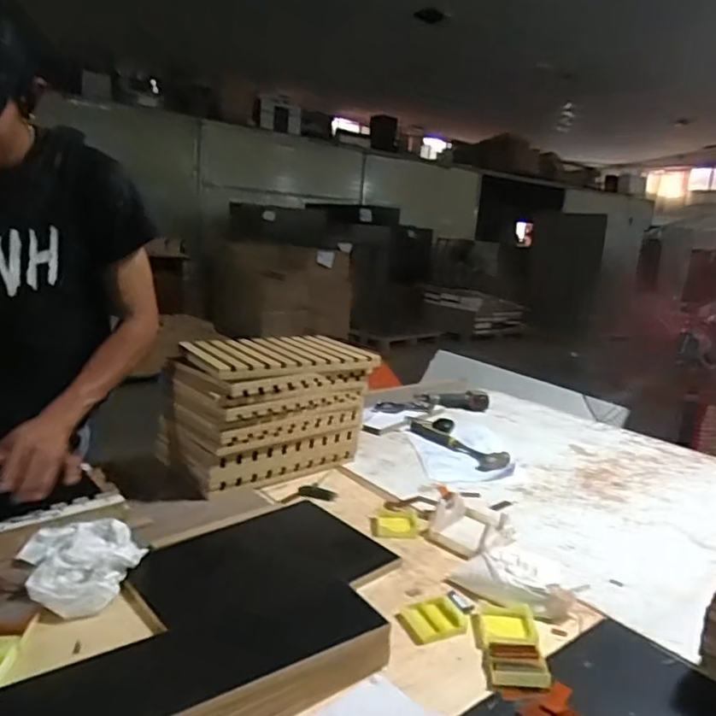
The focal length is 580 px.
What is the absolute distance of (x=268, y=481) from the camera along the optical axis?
1068mm

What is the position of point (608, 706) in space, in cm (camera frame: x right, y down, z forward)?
(26.9, 37.3, 62.1)

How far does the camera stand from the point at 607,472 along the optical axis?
1.242m

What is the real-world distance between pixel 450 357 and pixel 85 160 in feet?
7.089

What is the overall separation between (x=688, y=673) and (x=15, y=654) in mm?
764

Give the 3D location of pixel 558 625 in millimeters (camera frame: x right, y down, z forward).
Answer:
(258, 345, 746)

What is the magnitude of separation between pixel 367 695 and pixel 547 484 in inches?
27.19

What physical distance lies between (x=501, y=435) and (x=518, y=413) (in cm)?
19.7

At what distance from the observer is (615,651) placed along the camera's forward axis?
707mm

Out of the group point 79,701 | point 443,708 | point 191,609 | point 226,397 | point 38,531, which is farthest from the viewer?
point 226,397

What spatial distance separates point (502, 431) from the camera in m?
1.447

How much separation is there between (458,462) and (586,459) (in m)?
0.311

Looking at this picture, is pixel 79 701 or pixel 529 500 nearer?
pixel 79 701

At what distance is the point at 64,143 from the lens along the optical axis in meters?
0.882

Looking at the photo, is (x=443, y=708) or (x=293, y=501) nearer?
(x=443, y=708)

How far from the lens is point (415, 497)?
106.4cm

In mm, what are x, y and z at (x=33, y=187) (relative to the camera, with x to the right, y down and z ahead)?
(-495, -260, 886)

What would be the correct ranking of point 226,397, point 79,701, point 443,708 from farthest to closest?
1. point 226,397
2. point 443,708
3. point 79,701

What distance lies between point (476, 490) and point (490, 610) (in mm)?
370

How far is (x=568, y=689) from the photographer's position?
0.636 metres

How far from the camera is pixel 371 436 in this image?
1370 millimetres

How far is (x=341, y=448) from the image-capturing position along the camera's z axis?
1175 millimetres
